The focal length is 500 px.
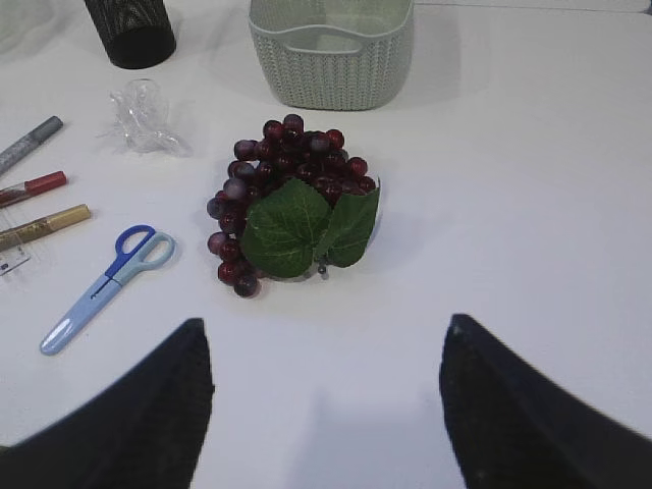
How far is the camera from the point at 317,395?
33.6 cm

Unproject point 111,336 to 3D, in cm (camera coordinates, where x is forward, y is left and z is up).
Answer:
(37.0, 15.9, -8.2)

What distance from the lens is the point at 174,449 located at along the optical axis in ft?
0.309

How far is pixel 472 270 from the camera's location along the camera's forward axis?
0.390 meters

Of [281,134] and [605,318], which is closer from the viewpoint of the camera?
[605,318]

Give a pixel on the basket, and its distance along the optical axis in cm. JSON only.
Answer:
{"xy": [331, 52], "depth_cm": 44.7}

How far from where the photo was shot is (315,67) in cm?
46.9

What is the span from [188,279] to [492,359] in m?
0.335

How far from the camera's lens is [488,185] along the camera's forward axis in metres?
0.444

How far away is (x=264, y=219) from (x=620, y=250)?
0.917 feet

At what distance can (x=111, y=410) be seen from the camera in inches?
3.13

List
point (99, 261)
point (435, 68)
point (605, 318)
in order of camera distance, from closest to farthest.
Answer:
point (605, 318) → point (99, 261) → point (435, 68)

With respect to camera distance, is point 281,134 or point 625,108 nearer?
point 281,134

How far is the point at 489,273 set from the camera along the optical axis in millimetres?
388

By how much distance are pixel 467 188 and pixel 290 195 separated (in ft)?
0.559

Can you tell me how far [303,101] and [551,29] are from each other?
0.315 m

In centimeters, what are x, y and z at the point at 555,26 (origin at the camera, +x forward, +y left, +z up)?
(59.2, -26.7, 23.3)

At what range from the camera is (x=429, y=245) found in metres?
0.407
